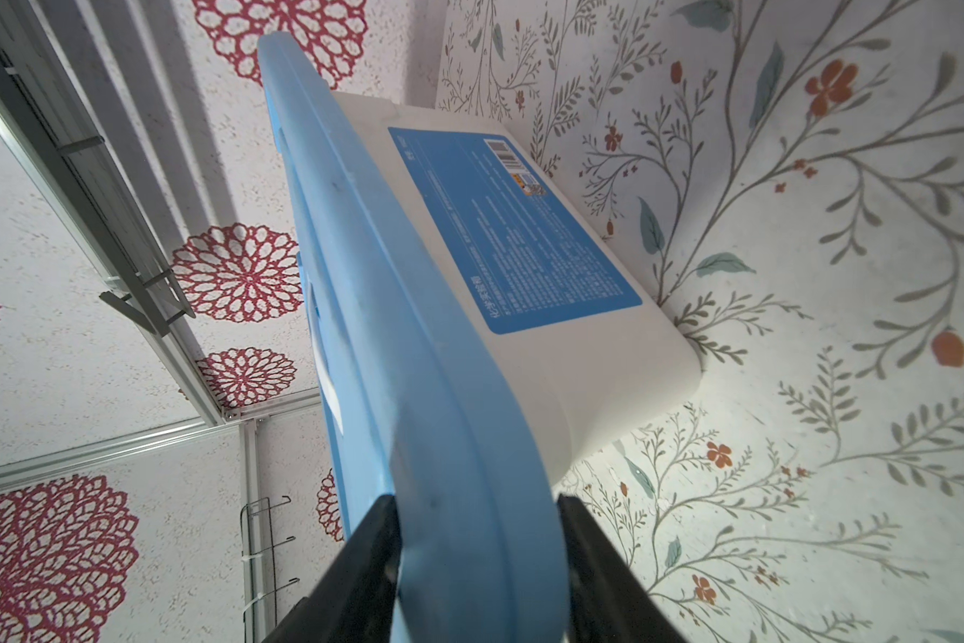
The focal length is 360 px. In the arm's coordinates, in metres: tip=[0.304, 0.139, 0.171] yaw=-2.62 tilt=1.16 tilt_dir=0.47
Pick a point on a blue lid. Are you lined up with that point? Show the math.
Blue lid: at (430, 436)
Where the gripper would land if lowered vertically: (816, 372)
Error right in the picture: about 0.002 m
Error up in the picture: about 0.030 m, ignoring height (the point only appears below the landing spot because of the viewpoint)
Picture right, in the arm's axes = (cos(yaw), sin(yaw)) = (cos(-2.62), sin(-2.62)) = (-0.867, -0.498)
Picture up, in the arm's axes = (-sin(yaw), cos(yaw)) = (0.498, -0.867)
Move = error right * picture right + error up * picture up = 0.002 * (-0.867, -0.498) + 0.030 * (0.498, -0.867) = (0.013, -0.027) m
Goal = tip + move = (0.304, 0.139) + (0.013, -0.027) = (0.317, 0.112) m
Length of the move = sqrt(0.013^2 + (-0.027)^2) = 0.030 m
Lined up (within 0.02 m)? 0.030 >= 0.02, so no
